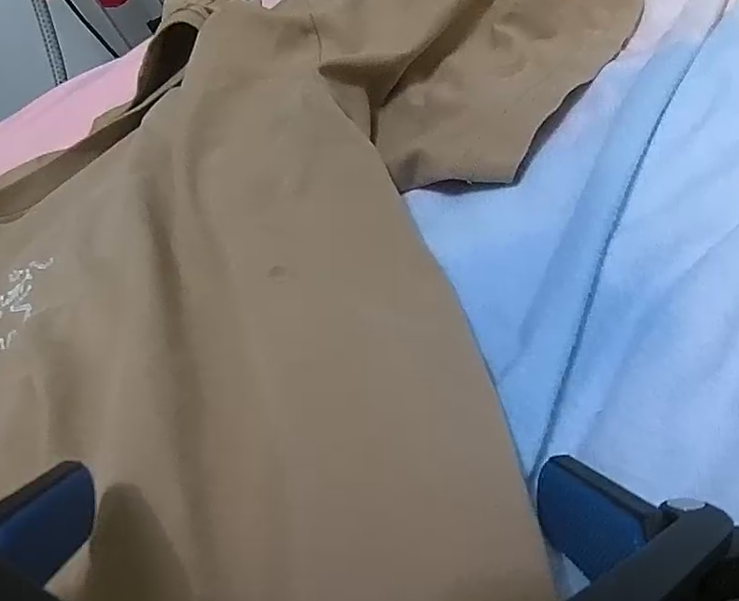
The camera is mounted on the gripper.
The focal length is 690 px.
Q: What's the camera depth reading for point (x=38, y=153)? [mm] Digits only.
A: 406
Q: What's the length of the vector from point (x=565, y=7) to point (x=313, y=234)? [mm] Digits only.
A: 153
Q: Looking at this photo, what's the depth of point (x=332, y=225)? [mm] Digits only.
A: 205
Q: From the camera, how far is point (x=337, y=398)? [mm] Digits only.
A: 161
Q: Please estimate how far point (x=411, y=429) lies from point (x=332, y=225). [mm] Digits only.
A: 78
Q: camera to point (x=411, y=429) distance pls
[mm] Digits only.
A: 149
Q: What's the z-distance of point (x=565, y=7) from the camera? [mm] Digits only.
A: 264
